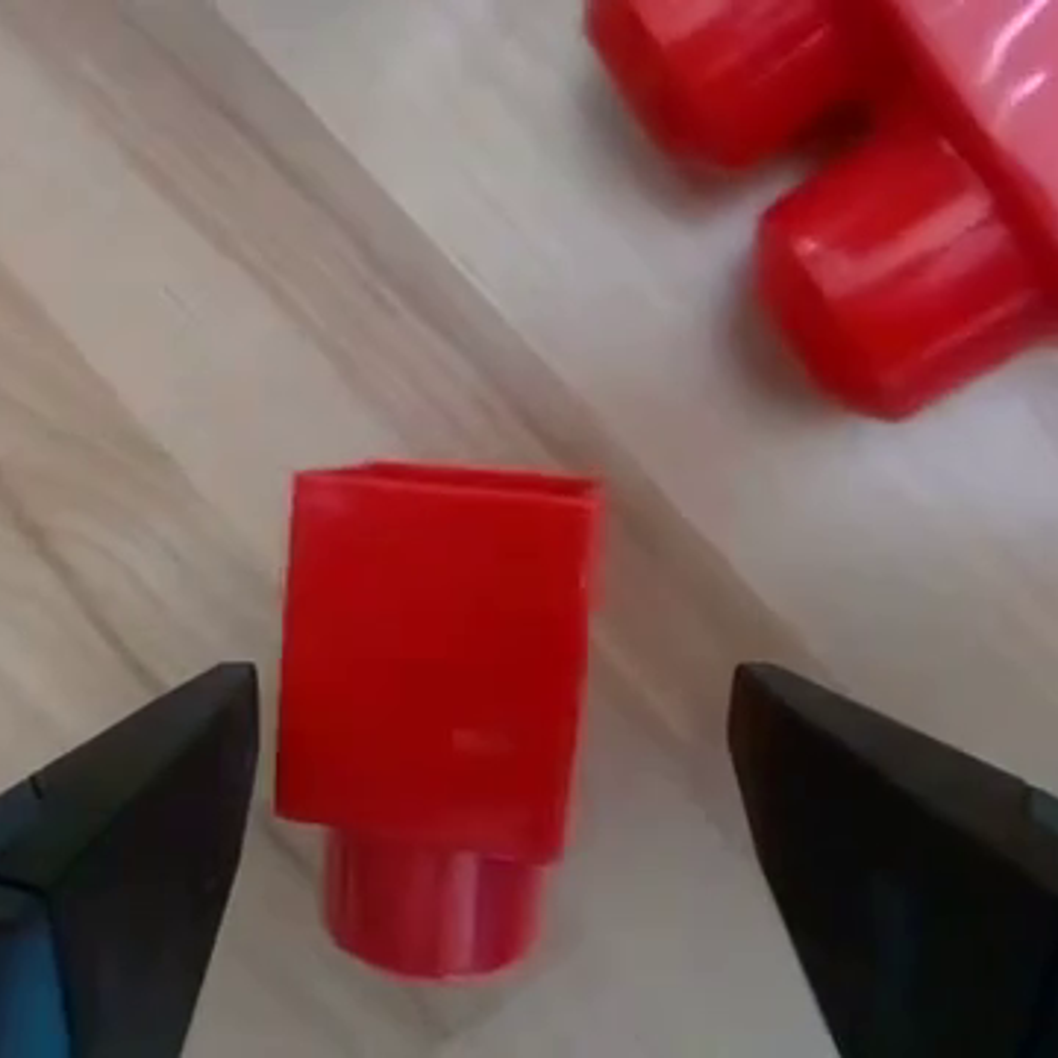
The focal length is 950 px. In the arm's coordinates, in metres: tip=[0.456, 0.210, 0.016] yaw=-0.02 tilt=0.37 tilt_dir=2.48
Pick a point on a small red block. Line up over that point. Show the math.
Small red block: pixel (436, 706)
Going straight down, the gripper lands at: (496, 694)
Offset right in the image ≈ -0.002 m
Offset up in the image ≈ 0.004 m
Image right, in the arm's axes = (cos(yaw), sin(yaw)) = (cos(-0.02), sin(-0.02)) = (1.000, -0.020)
Image up, in the arm's axes = (-sin(yaw), cos(yaw)) = (0.020, 1.000)
Move = offset right × image right + offset up × image up = -0.002 × (1.000, -0.020) + 0.004 × (0.020, 1.000) = (-0.002, 0.004) m
Goal = tip + move = (0.456, 0.210) + (-0.002, 0.004) = (0.454, 0.214) m
Length of the move = √((-0.002)² + 0.004²) = 0.004 m
Already lined up (within 0.02 m)? 0.004 < 0.02, so yes
